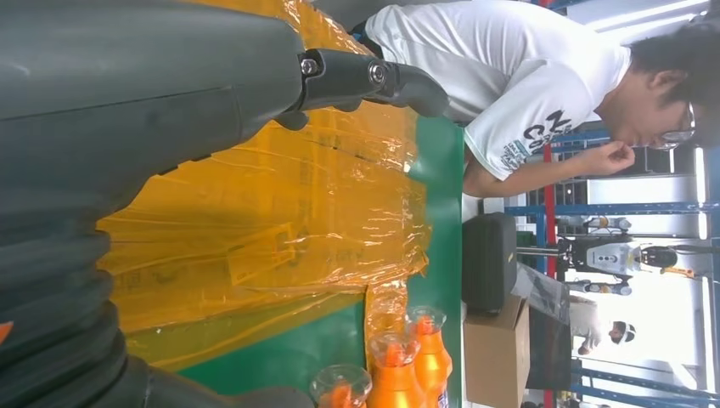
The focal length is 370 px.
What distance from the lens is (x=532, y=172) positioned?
87.0 cm

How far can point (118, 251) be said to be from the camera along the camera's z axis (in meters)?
0.216
